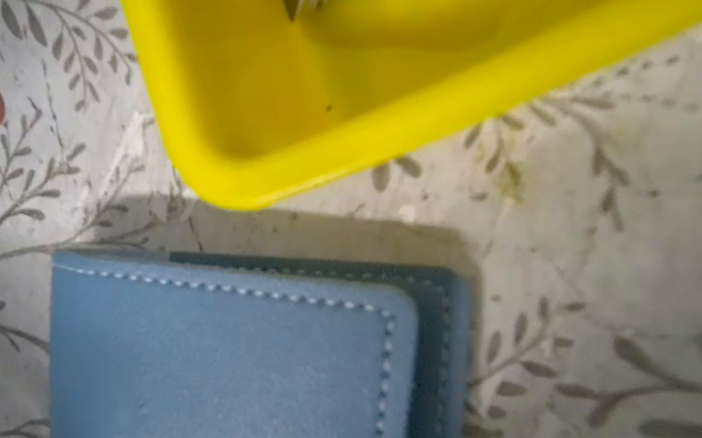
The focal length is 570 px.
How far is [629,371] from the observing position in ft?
0.295

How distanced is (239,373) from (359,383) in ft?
0.064

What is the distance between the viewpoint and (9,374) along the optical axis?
0.414 ft

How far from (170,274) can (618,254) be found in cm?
7.0

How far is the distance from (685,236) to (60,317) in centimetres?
10.2

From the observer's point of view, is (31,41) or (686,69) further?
(31,41)

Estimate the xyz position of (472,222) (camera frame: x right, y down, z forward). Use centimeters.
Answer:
(1.9, 0.1, 9.8)

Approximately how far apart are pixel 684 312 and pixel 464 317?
0.030 metres

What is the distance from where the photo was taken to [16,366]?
126 millimetres

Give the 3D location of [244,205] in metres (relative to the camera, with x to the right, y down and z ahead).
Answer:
(-0.013, -0.001, 0.065)

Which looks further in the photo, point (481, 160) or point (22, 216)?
point (22, 216)

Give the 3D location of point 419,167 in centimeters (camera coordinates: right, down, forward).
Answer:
(1.1, -0.7, 10.0)

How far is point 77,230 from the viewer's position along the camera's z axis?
4.77 inches

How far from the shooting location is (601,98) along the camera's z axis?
9.3cm

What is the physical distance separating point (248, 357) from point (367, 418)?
0.021 m

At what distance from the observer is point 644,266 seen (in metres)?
0.090

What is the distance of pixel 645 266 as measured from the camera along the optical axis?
90 millimetres

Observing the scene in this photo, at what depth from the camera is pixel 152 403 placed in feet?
0.298

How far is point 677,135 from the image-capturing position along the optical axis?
9.0 cm

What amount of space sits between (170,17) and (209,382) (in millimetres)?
51
